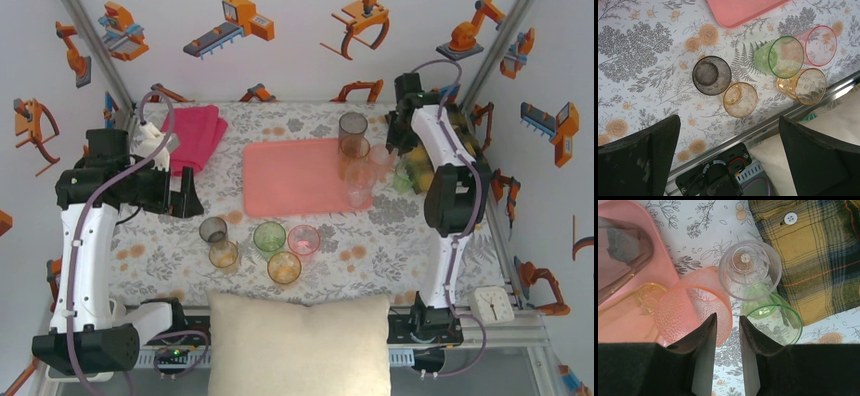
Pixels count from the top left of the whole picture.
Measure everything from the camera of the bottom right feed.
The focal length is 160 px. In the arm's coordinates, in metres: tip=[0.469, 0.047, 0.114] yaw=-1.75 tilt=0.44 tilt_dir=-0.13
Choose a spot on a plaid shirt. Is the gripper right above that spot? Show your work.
Plaid shirt: pixel (815, 261)
Going straight down, the gripper lands at: (730, 282)
Error right in the picture ≈ 0.099 m
Error up in the picture ≈ 0.040 m
Picture right, in the arm's axes = (cos(yaw), sin(yaw)) = (cos(-1.75), sin(-1.75)) = (-0.178, -0.984)
Picture up, in the arm's axes = (-sin(yaw), cos(yaw)) = (0.984, -0.178)
Move = error right × picture right + error up × picture up = 0.099 × (-0.178, -0.984) + 0.040 × (0.984, -0.178) = (0.022, -0.105) m
Target = tip + move = (0.469, 0.047) + (0.022, -0.105) = (0.491, -0.058) m
Distance to move = √(0.022² + (-0.105)²) = 0.107 m
Lined up (within 0.02 m)? 0.107 ≥ 0.02, so no
